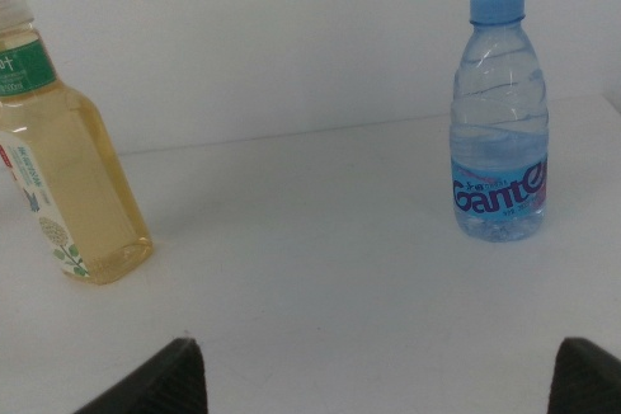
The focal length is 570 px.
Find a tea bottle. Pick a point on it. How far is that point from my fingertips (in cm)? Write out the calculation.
Where the fingertips would meet: at (373, 386), depth: about 11.9 cm
Tea bottle: at (61, 165), depth: about 38.5 cm
Ahead = object depth - fingertip depth = 38.5 - 11.9 = 26.6 cm
Right of the fingertips: about -19.2 cm
Down from the fingertips: about -7.6 cm
Total distance = sqrt(ahead^2 + right^2 + down^2) = sqrt(26.6^2 + (-19.2)^2 + (-7.6)^2) = 33.7 cm
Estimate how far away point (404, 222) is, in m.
0.449
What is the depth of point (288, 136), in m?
0.636
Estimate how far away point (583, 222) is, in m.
0.414
